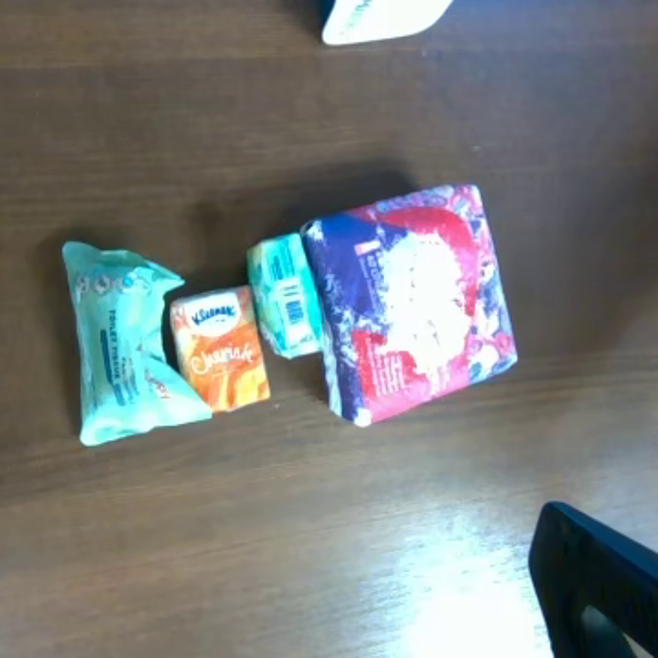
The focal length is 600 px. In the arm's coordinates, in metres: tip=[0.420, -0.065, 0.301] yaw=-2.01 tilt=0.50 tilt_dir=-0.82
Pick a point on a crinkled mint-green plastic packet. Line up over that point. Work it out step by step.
Crinkled mint-green plastic packet: pixel (137, 395)
Where the gripper would land: (152, 387)
Error right in the image ~ -0.009 m
Error up in the image ~ -0.005 m
Image right, in the arm's axes = (cos(yaw), sin(yaw)) = (cos(-2.01), sin(-2.01)) = (-0.425, -0.905)
Image up, in the arm's axes = (-sin(yaw), cos(yaw)) = (0.905, -0.425)
Move = error right * image right + error up * image up = -0.009 * (-0.425, -0.905) + (-0.005) * (0.905, -0.425) = (-0.001, 0.010) m
Goal = tip + move = (0.420, -0.065) + (-0.001, 0.010) = (0.419, -0.055) m
Length of the move = sqrt((-0.001)**2 + 0.010**2) = 0.010 m
Lined up before the move (within 0.02 m)? 0.010 < 0.02, so yes
